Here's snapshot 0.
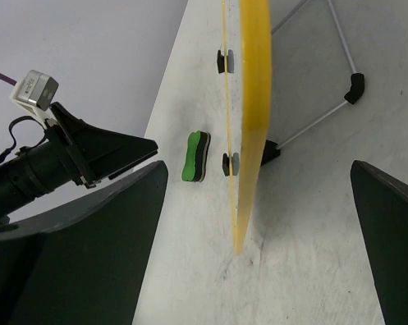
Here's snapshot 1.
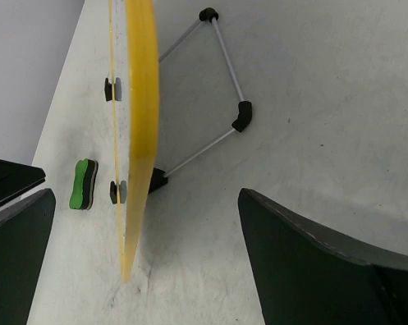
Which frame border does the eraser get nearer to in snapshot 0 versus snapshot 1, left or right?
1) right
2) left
1
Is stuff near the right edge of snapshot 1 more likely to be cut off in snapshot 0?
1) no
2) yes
2
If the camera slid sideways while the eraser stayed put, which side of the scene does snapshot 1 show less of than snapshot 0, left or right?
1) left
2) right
1
